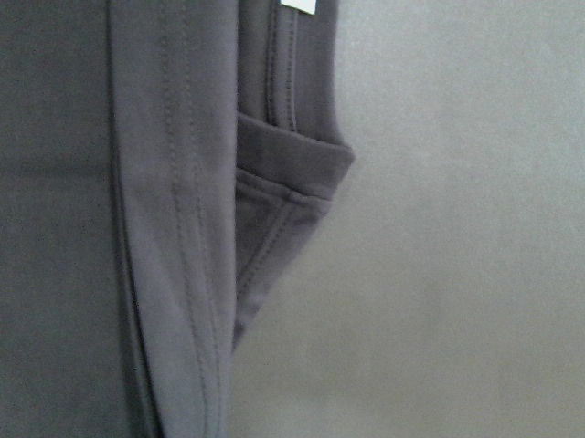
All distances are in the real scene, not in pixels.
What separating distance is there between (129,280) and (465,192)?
12.3cm

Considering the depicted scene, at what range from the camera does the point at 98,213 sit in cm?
13.3

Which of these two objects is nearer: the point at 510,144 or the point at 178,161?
the point at 178,161

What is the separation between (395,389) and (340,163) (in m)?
0.085

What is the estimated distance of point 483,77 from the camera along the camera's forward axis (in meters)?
0.158

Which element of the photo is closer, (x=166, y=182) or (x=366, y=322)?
(x=166, y=182)

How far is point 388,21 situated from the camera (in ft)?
0.491

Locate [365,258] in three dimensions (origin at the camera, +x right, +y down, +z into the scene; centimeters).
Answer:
(2.6, 1.5, 15.1)

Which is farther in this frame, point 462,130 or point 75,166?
point 462,130

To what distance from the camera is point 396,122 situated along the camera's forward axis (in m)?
0.152

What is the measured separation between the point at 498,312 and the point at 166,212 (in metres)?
0.128

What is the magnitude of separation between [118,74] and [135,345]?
8.6 centimetres

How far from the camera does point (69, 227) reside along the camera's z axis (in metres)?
0.132

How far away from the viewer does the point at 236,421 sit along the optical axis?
0.145 metres

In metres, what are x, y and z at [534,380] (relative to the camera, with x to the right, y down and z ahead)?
(0.095, 0.064, 0.166)

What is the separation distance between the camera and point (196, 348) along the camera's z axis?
0.133m

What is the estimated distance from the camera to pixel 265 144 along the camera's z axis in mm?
139

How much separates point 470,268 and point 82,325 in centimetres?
13.7

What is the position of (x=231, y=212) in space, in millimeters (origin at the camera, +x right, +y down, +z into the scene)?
(-20, -2, 137)

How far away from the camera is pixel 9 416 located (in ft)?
0.430
